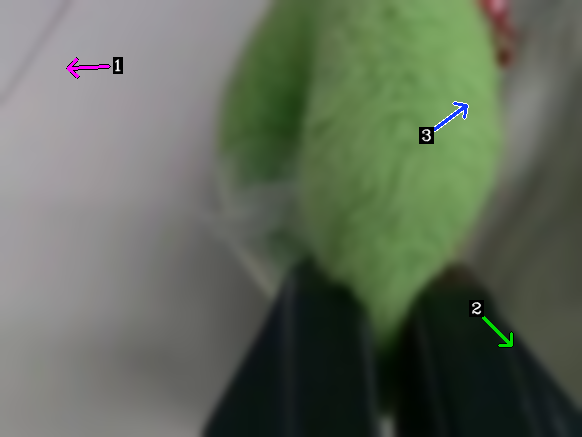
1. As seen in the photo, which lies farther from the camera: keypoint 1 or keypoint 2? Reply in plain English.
As for keypoint 1 and keypoint 2, the farther away is keypoint 1.
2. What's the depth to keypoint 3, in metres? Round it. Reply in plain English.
The image puts keypoint 3 at a depth of 0.08 meters.
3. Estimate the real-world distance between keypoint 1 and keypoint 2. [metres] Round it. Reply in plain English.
Measured in 3D, the distance from keypoint 1 to keypoint 2 is 0.31 meters.
